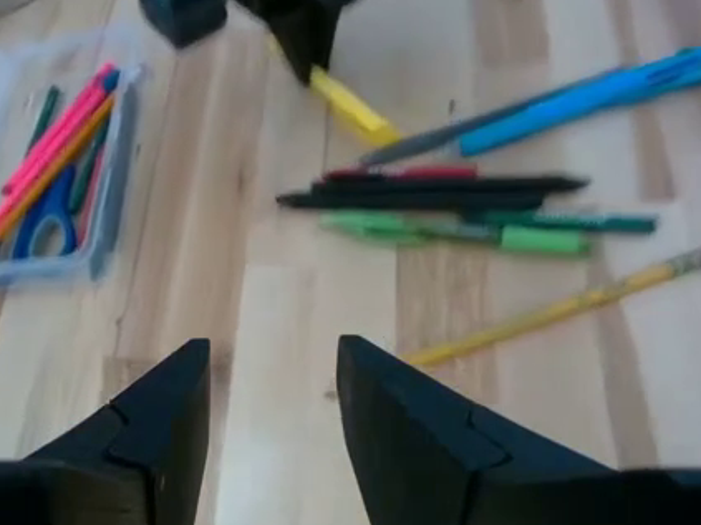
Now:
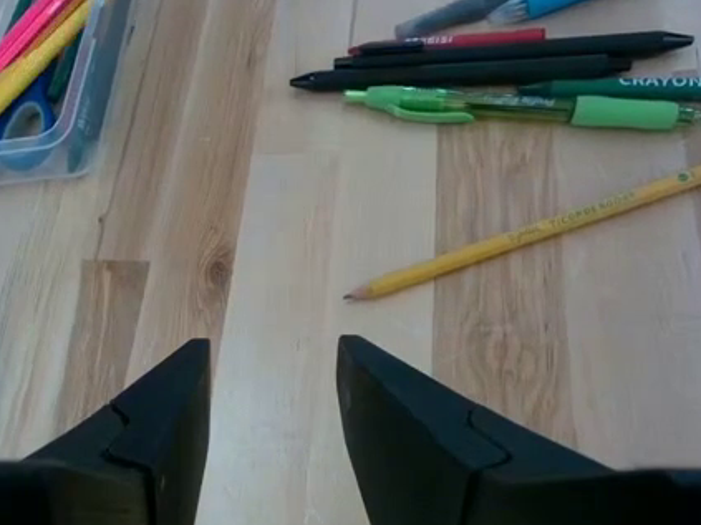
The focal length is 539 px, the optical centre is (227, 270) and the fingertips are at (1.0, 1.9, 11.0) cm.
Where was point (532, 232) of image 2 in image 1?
[472, 339]
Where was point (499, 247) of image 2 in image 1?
[447, 352]
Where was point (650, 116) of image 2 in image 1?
[559, 245]
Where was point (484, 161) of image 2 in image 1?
[434, 278]
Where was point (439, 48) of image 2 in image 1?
[395, 179]
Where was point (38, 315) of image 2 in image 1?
[68, 406]
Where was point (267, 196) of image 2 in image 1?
[259, 301]
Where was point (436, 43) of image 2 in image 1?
[393, 175]
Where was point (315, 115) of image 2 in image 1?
[296, 232]
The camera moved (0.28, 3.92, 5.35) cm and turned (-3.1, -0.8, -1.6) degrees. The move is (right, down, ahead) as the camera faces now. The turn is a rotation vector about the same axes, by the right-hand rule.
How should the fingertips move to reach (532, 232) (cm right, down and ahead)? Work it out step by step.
Same point in image 1: (472, 339)
Lens distortion: small
With the camera's turn undone = (472, 339) rotated by (3.1, 0.8, 1.6) degrees = (478, 317)
Parallax in y = 317 - 232 = 85 px
Pixels from centre = 317 - 270 = 47 px
Depth = (focal length · move down - pixels from centre · move ahead) / parallax = (539 · 3.92 - 47 · 5.35) / 85 = (2112.88 - 251.45) / 85 = 1861.43 / 85 = 21.9 cm
Right of the camera = (x - centre x) · depth / focal length = (532 - 227) · 21.9 / 539 = 12.4 cm
Down from the camera = (y - centre y) · depth / focal length = (232 - 270) · 21.9 / 539 = -1.5 cm
From the fingertips = (right, down, depth) - fingertips = (12.4, -1.5, 21.9) - (1.0, 1.9, 11.0) = (11.4, -3.4, 10.9) cm
If I closed now, would that point be between the fingertips? no
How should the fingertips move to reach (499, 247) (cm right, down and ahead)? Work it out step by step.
Same point in image 1: (447, 352)
Lens distortion: small
With the camera's turn undone = (447, 352) rotated by (3.1, 0.8, 1.6) degrees = (452, 329)
Parallax in y = 329 - 247 = 82 px
Pixels from centre = 329 - 270 = 59 px
Depth = (focal length · move down - pixels from centre · move ahead) / parallax = (539 · 3.92 - 59 · 5.35) / 82 = (2112.88 - 315.65) / 82 = 1797.23 / 82 = 21.9 cm
Right of the camera = (x - centre x) · depth / focal length = (499 - 227) · 21.9 / 539 = 11.1 cm
Down from the camera = (y - centre y) · depth / focal length = (247 - 270) · 21.9 / 539 = -0.9 cm
From the fingertips = (right, down, depth) - fingertips = (11.1, -0.9, 21.9) - (1.0, 1.9, 11.0) = (10.1, -2.8, 10.9) cm
If I closed now, would that point be between the fingertips? no
